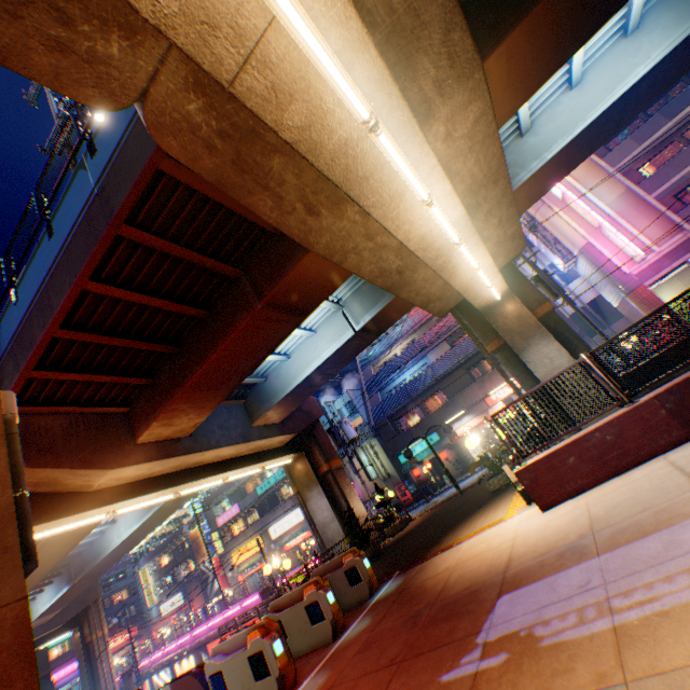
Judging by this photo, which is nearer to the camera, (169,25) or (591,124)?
(169,25)

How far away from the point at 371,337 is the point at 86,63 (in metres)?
12.6

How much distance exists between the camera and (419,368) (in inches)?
1328

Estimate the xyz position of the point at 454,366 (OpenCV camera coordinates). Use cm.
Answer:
(909, 175, 2866)

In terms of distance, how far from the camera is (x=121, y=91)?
14.5 ft

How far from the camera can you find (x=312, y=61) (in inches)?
152

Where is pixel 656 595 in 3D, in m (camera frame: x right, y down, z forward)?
(2.91, 2.35, 3.23)

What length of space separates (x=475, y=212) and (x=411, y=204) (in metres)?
3.76

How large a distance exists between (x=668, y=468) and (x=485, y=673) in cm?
458

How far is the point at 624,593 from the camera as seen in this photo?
11.5 ft

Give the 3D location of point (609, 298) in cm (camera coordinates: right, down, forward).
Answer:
(2083, -369, 2716)

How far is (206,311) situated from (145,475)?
23.4ft

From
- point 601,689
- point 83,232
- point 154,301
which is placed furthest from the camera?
point 154,301

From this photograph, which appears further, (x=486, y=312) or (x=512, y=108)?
(x=486, y=312)

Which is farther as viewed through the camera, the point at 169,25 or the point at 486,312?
the point at 486,312

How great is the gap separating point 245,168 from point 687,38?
13006 millimetres

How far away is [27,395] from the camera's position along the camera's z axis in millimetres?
10180

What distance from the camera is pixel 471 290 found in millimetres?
12750

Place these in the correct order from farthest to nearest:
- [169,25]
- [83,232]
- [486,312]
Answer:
[486,312], [83,232], [169,25]

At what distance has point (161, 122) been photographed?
4918 millimetres

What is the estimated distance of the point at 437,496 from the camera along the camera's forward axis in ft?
88.2

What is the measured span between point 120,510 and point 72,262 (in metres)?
9.13

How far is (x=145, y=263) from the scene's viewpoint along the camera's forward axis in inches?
343
